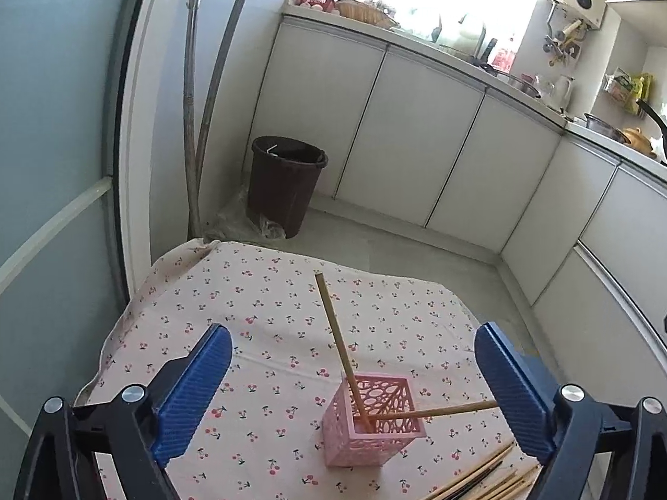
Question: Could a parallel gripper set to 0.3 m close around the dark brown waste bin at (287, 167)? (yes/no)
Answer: Yes

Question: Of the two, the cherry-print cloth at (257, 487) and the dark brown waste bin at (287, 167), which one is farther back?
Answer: dark brown waste bin

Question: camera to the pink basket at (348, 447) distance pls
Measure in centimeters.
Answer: 25.8

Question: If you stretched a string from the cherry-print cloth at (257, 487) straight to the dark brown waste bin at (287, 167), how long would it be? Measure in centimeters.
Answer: 84.8

